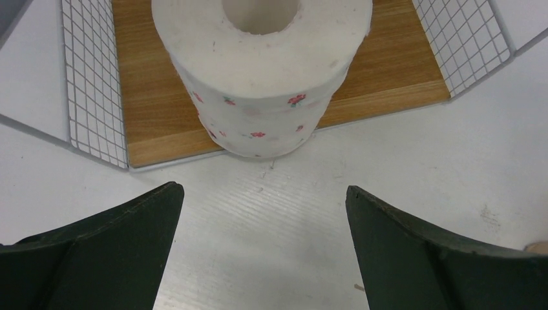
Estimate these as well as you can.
(1) What distance is pixel (x=291, y=293) from the camera at, in cm? A rough figure will do.
Solution: approx. 22 centimeters
(2) Pick the farther one: pixel (x=207, y=79) or pixel (x=406, y=172).
Solution: pixel (x=406, y=172)
(3) Tell me the distance from the viewpoint to pixel (x=113, y=201). I need it in cm. A rough figure will do.
Solution: approx. 24 centimeters
